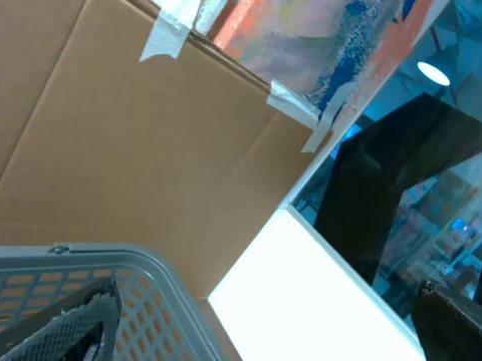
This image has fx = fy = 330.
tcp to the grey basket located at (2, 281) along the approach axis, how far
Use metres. Approximately 0.225 metres.
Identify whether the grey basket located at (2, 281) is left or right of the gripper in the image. Left, judging by the image.
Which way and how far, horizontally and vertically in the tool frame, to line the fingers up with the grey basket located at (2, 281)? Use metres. Go 0.317 metres left and 0.208 metres down.
